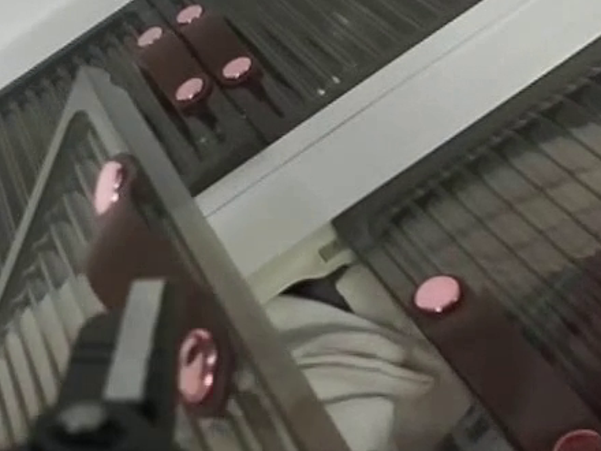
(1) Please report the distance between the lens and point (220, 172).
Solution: In this image, the depth of point (220, 172) is roughly 0.445 m.
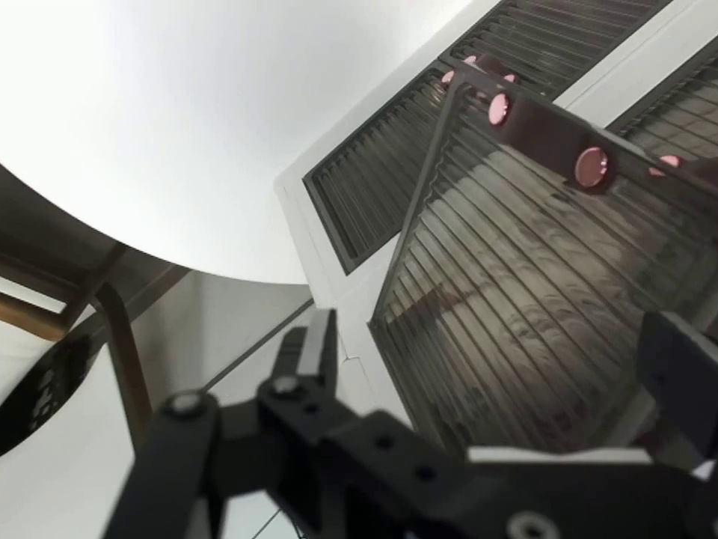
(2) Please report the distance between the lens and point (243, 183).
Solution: In this image, the depth of point (243, 183) is roughly 0.669 m.
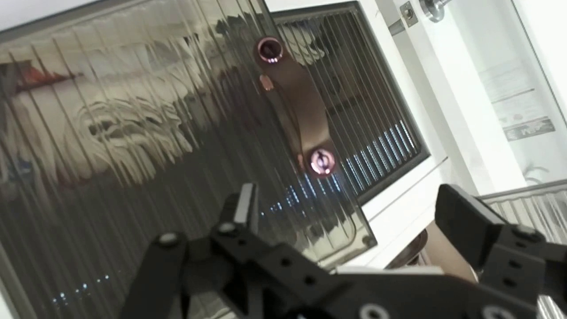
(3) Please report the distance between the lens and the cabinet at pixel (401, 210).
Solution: In this image, the depth of the cabinet at pixel (401, 210) is roughly 0.352 m.
